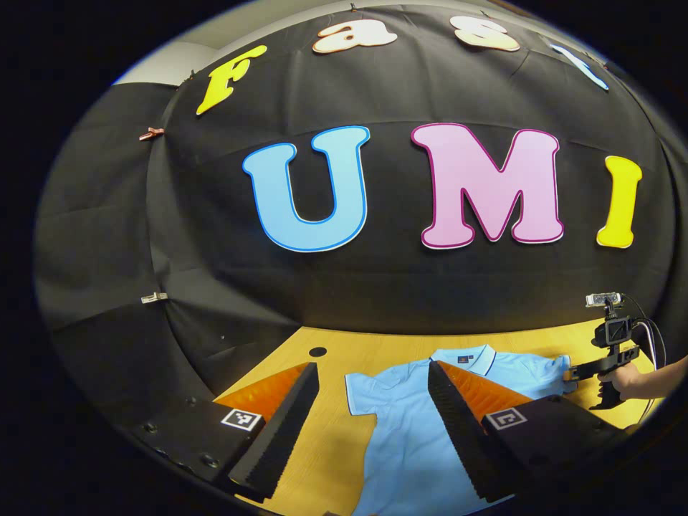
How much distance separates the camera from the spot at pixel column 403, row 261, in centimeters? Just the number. 51.1
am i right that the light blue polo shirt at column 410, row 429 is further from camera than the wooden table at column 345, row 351 no
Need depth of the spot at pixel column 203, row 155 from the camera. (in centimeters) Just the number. 57.8
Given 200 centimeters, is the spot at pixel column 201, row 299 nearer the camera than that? yes
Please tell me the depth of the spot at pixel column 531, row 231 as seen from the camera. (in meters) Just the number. 0.389
